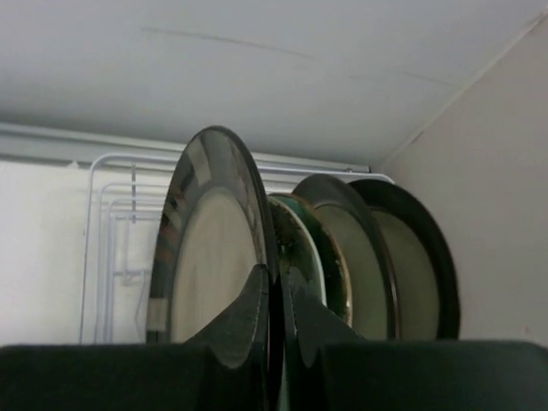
What depth does the camera see pixel <25, 143> at?
Approx. 43.6cm.
How far back from the lens is pixel <341, 162>?
Approx. 59.6cm.
Does pixel <109, 274> sit beyond the 73cm mark from the camera? (Y/N)
N.
Depth-wise, pixel <477, 215> or pixel <539, 269>: which comes first?
Pixel <539, 269>.
From the camera, how far is pixel <133, 310>?
Approx. 40.2cm.
Find the depth of pixel <402, 34>.
Approx. 38.9cm.
If you stretched a string from pixel <402, 34> straight to pixel <341, 162>, how long would it be?
Approx. 23.2cm.
